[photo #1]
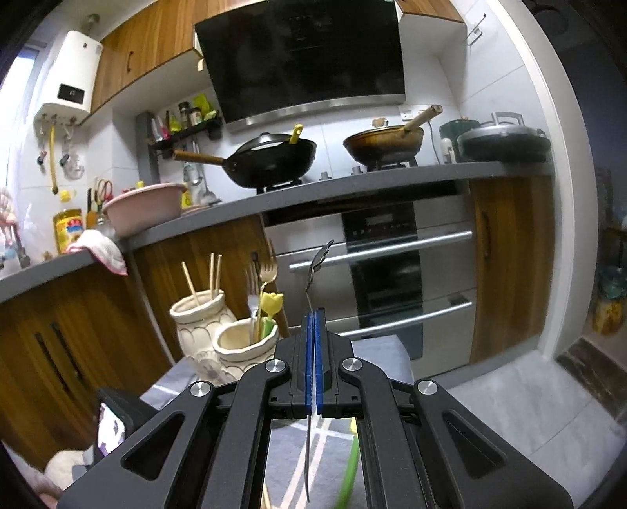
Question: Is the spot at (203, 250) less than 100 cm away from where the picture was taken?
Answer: Yes

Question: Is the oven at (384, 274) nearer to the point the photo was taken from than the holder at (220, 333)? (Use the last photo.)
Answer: No

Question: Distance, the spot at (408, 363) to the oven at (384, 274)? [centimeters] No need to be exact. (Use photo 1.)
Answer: Approximately 32 cm

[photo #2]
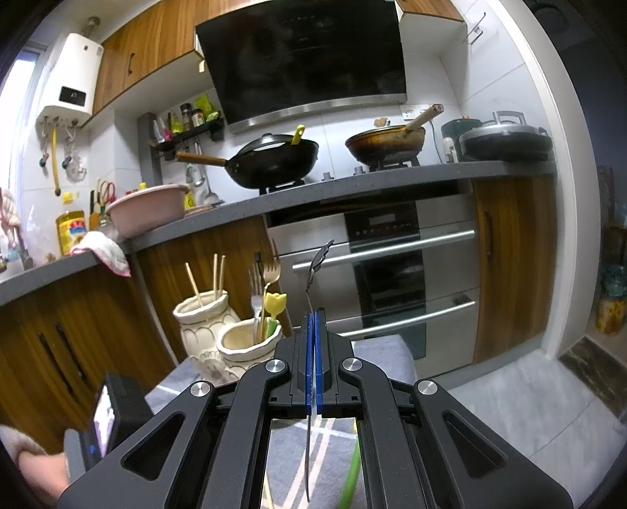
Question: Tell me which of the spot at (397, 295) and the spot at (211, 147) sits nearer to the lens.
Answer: The spot at (397, 295)

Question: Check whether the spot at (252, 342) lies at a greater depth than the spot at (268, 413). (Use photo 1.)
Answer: Yes

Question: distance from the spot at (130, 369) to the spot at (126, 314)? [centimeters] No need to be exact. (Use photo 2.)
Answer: Approximately 17 cm

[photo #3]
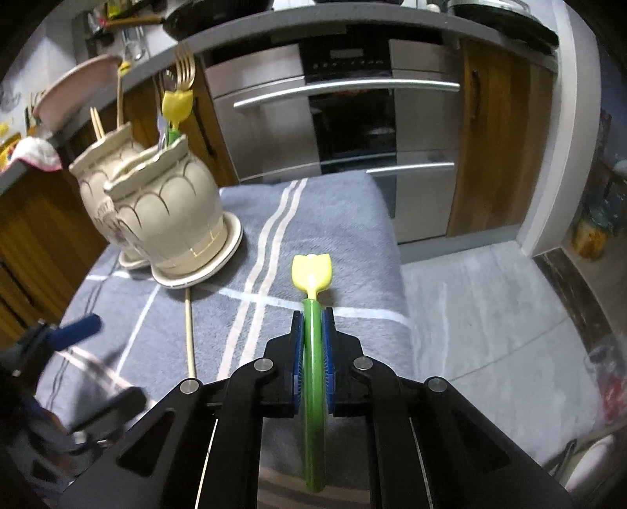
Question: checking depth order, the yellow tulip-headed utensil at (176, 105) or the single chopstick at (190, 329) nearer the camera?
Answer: The yellow tulip-headed utensil

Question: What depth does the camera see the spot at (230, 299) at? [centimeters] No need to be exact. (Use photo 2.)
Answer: Approximately 66 cm

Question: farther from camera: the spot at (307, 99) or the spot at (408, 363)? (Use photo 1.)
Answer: The spot at (307, 99)

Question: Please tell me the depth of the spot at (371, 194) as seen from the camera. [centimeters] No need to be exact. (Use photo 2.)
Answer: Approximately 63 cm

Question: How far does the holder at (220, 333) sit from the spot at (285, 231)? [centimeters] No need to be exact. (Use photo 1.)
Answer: Approximately 38 cm

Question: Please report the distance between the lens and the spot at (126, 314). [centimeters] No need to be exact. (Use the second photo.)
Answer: Approximately 56 cm

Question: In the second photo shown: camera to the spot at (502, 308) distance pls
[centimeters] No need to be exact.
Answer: Approximately 63 cm

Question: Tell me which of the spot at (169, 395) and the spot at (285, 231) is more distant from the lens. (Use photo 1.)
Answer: The spot at (285, 231)

